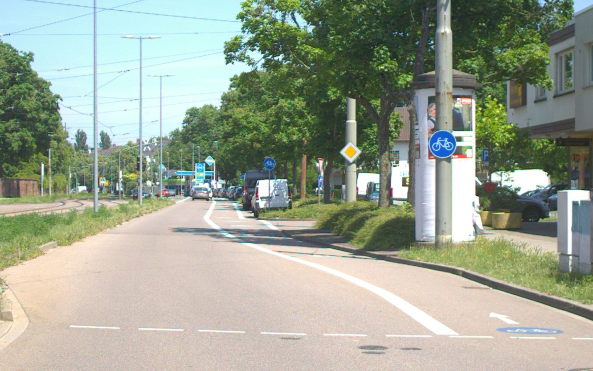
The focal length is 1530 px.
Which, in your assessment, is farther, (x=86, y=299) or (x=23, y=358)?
(x=86, y=299)

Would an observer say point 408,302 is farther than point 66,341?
Yes

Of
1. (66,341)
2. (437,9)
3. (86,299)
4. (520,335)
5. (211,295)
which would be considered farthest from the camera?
(437,9)

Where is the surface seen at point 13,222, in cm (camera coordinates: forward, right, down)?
(3799, -707, 92)

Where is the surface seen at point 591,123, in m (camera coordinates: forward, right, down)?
(48.98, 9.43, -1.97)

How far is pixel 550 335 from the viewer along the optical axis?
17.1m

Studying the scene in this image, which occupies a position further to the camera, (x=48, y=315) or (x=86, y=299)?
(x=86, y=299)

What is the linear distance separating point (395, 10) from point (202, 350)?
26.9 meters

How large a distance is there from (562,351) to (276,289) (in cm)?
863

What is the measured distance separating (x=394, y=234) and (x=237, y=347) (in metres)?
22.5

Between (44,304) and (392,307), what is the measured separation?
4705 mm

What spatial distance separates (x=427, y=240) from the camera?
122 feet

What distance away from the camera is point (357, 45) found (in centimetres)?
3992

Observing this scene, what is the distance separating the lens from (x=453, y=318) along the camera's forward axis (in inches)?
745

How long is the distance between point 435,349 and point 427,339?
0.96 meters

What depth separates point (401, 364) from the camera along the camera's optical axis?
13999mm

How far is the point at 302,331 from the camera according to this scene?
17.0 m

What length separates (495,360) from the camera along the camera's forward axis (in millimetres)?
14631

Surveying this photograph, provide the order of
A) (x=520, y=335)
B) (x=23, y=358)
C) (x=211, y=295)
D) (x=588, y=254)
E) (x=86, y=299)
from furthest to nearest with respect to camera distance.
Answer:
1. (x=588, y=254)
2. (x=211, y=295)
3. (x=86, y=299)
4. (x=520, y=335)
5. (x=23, y=358)

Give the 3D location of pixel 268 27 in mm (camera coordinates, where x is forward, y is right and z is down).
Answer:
(48086, -872, -4921)

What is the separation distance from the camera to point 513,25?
45657 mm

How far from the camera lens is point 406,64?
3948 centimetres

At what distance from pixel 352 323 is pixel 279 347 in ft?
9.00
